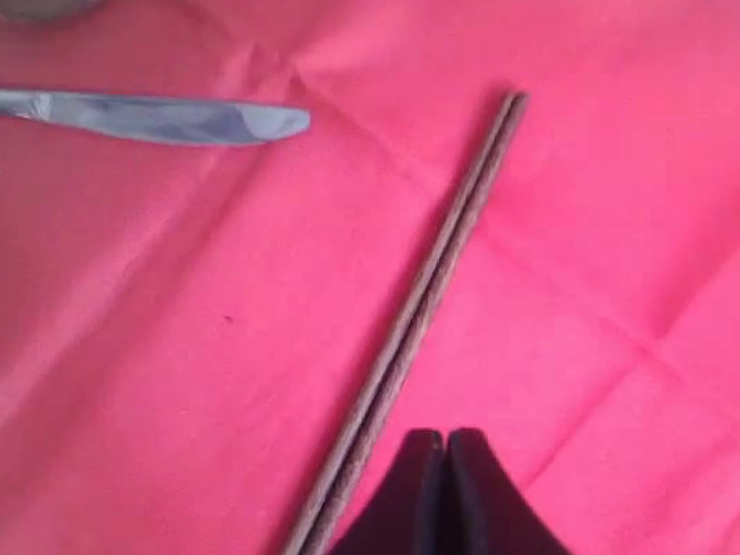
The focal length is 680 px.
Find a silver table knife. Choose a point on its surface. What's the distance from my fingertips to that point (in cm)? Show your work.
Where the fingertips would meet: at (437, 471), depth ≈ 12.0 cm
Silver table knife: at (140, 118), depth ≈ 25.3 cm
Ahead = object depth - fingertip depth = 25.3 - 12.0 = 13.3 cm
Right of the fingertips ≈ -10.9 cm
Down from the fingertips ≈ -9.5 cm
Total distance = sqrt(ahead^2 + right^2 + down^2) = sqrt(13.3^2 + (-10.9)^2 + (-9.5)^2) = 19.6 cm
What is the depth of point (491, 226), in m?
0.232
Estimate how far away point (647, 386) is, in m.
0.218
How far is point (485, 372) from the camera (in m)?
0.225
